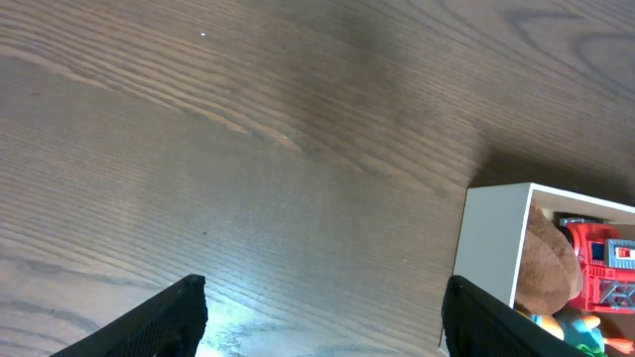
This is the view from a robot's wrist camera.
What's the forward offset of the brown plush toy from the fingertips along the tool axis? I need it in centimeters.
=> approx. 14.9cm
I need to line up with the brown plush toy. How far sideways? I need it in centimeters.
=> right 20.7cm
